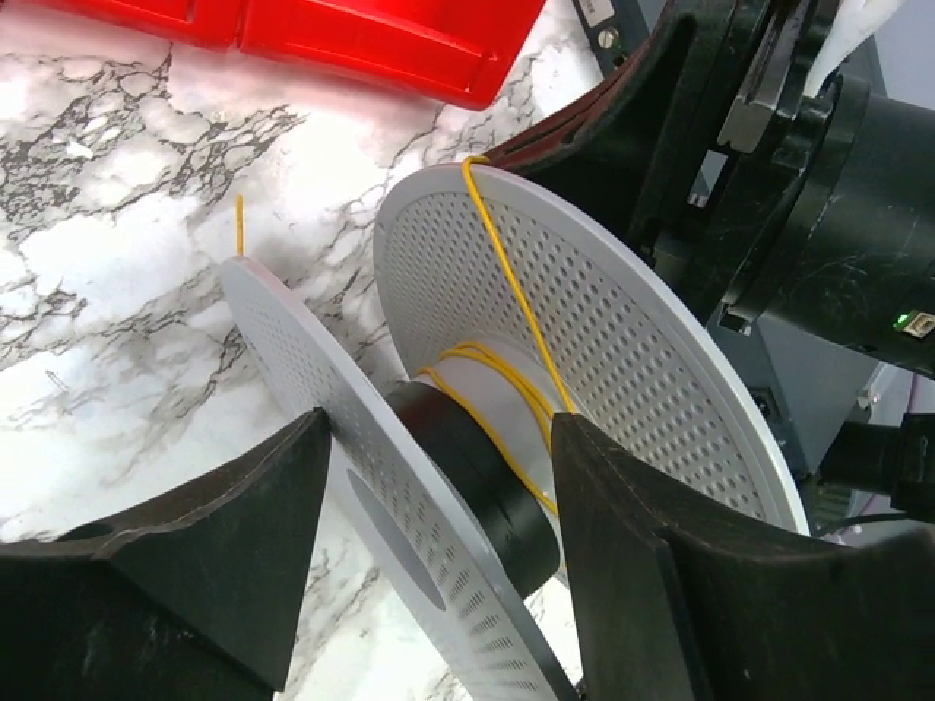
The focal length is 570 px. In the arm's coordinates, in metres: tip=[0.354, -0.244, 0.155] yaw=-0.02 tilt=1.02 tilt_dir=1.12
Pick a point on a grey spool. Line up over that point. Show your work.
Grey spool: pixel (417, 526)
Where the gripper would land: (429, 426)
Error right in the image ≈ -0.017 m
Error up in the image ≈ -0.018 m
Image right, in the arm's axes = (cos(yaw), sin(yaw)) = (cos(-0.02), sin(-0.02)) = (1.000, -0.020)
Image up, in the arm's axes = (-sin(yaw), cos(yaw)) = (0.020, 1.000)
Move = error right · image right + error up · image up = -0.017 · (1.000, -0.020) + (-0.018) · (0.020, 1.000) = (-0.017, -0.018) m
Target = tip + move = (0.354, -0.244) + (-0.017, -0.018) = (0.337, -0.262) m
Length of the move = √((-0.017)² + (-0.018)²) = 0.025 m
Lined up to begin with (within 0.02 m)? 0.025 ≥ 0.02, so no
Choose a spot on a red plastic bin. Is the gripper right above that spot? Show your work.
Red plastic bin: pixel (453, 50)
Where the gripper would land: (429, 426)
Error right in the image ≈ 0.058 m
Error up in the image ≈ 0.158 m
Image right, in the arm's axes = (cos(yaw), sin(yaw)) = (cos(-0.02), sin(-0.02)) = (1.000, -0.020)
Image up, in the arm's axes = (-sin(yaw), cos(yaw)) = (0.020, 1.000)
Move = error right · image right + error up · image up = 0.058 · (1.000, -0.020) + 0.158 · (0.020, 1.000) = (0.061, 0.157) m
Target = tip + move = (0.354, -0.244) + (0.061, 0.157) = (0.415, -0.087) m
Length of the move = √(0.061² + 0.157²) = 0.168 m
Lined up (within 0.02 m)? 0.168 ≥ 0.02, so no
